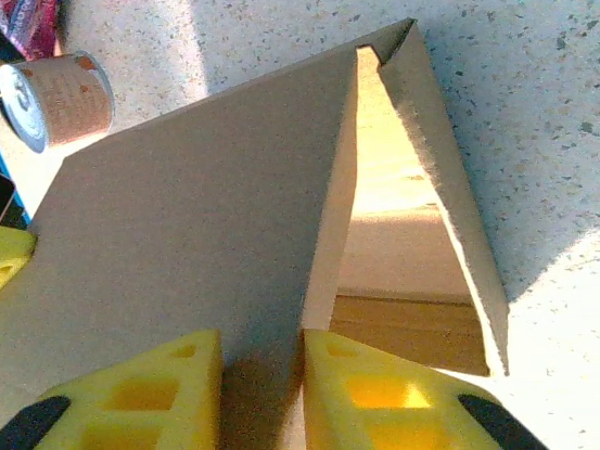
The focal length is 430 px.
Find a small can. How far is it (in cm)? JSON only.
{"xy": [55, 98], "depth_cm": 33.0}
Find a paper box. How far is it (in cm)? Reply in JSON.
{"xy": [205, 217], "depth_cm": 13.2}
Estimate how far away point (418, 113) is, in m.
0.140
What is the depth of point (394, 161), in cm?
19.4
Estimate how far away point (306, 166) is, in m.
0.116
